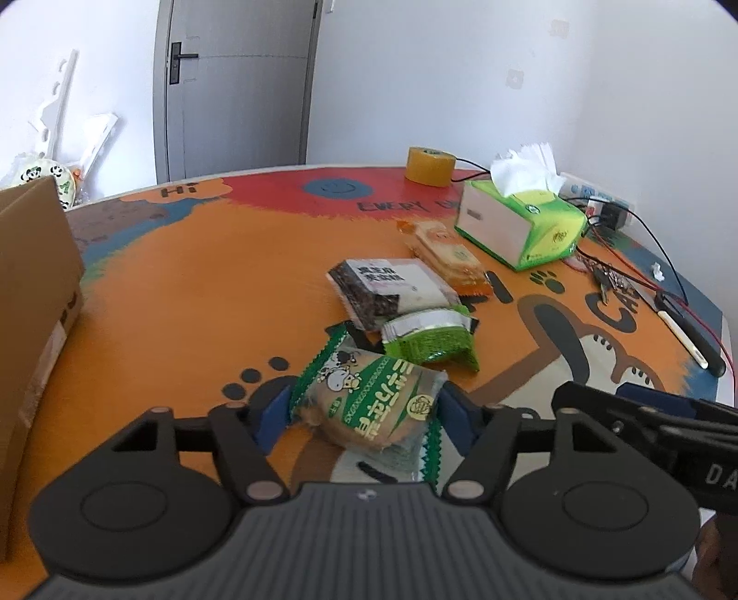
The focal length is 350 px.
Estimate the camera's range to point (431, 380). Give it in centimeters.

13.8

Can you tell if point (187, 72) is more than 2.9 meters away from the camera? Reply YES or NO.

NO

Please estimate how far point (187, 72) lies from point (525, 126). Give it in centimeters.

152.9

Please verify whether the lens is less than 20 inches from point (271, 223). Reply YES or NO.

YES

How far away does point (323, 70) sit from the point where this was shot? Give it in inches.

56.5

